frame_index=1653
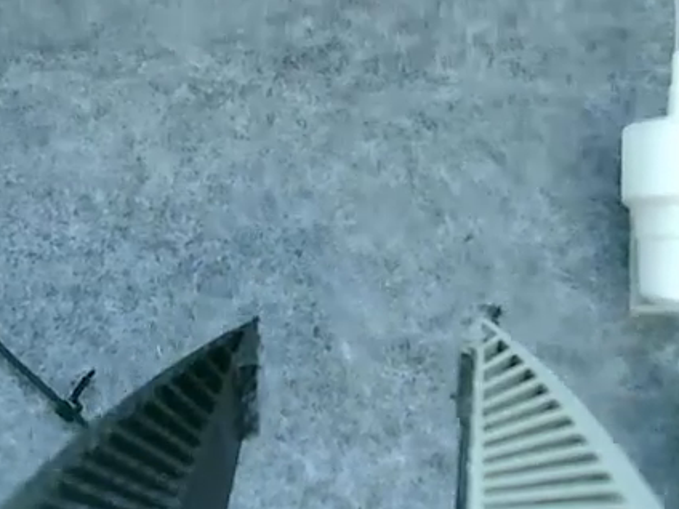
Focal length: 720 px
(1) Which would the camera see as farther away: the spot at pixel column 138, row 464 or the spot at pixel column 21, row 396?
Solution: The spot at pixel column 21, row 396
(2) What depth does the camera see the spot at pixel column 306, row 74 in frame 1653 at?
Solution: 184 mm
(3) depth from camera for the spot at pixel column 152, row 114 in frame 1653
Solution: 186 mm
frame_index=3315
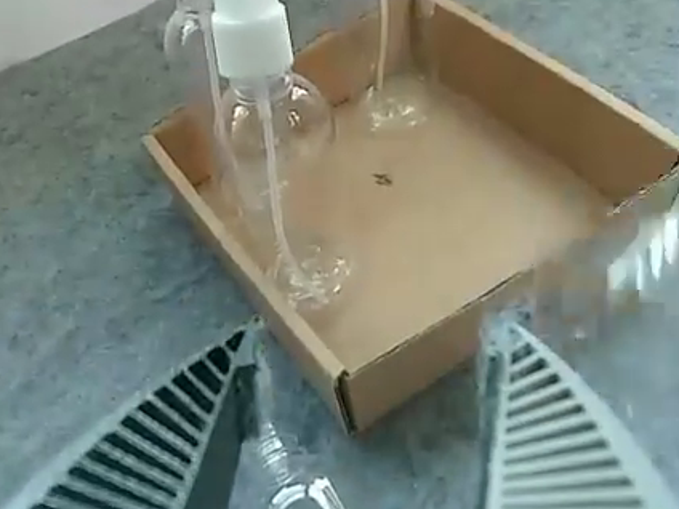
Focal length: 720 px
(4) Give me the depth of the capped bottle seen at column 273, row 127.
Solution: 230 mm
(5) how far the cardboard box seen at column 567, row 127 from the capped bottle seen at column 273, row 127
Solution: 139 mm
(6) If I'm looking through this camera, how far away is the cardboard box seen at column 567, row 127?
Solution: 307 mm
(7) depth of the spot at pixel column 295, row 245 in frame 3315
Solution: 308 mm
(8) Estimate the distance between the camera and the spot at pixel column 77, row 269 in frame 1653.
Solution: 180 mm
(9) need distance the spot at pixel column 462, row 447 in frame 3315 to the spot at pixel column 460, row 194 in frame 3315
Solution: 114 mm
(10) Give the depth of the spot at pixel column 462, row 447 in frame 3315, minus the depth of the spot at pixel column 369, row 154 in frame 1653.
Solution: 67 mm
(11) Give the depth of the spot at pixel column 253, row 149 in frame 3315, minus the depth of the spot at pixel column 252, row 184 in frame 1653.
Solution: 56 mm
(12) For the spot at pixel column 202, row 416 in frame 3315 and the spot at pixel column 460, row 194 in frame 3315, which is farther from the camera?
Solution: The spot at pixel column 460, row 194 in frame 3315
